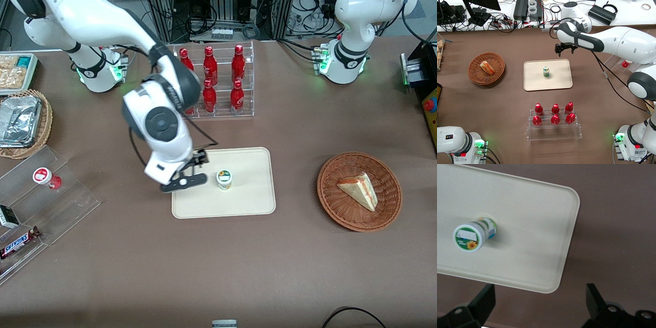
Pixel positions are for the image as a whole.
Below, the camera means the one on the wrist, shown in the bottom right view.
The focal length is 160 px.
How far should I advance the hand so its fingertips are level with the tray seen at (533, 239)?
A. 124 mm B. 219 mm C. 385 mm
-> B. 219 mm
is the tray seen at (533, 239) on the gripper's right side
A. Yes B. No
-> B. No
